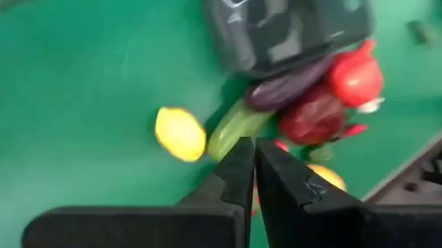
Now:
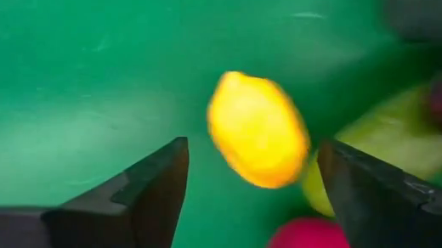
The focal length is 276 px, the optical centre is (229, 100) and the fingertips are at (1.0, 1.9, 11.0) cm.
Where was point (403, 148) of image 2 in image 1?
[244, 122]
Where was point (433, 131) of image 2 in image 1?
[254, 110]
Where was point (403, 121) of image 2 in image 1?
[242, 110]
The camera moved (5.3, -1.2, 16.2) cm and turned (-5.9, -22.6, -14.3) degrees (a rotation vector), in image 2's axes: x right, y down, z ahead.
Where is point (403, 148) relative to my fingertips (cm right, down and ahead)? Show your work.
Match in image 1: (244, 122)
Lens distortion: small
With the camera's turn undone = (244, 122) rotated by (5.9, 22.6, 14.3) degrees = (357, 112)
Disparity in x = 357 - 403 = -46 px
Pixels from centre = 357 - 229 = 128 px
Depth = (focal length · move right - pixels from centre · move ahead) / disparity = (276 · 5.3 - 128 · 16.2) / (-46) = (1462.8 - 2073.6) / (-46) = -610.8 / (-46) = 13.3 cm
Right of the camera = (x - centre x) · depth / focal length = (403 - 229) · 13.3 / 276 = 8.4 cm
Down from the camera = (y - centre y) · depth / focal length = (148 - 100) · 13.3 / 276 = 2.3 cm
From the fingertips = (right, down, depth) - fingertips = (8.4, 2.3, 13.3) - (1.0, 1.9, 11.0) = (7.4, 0.4, 2.3) cm
Between the fingers? no
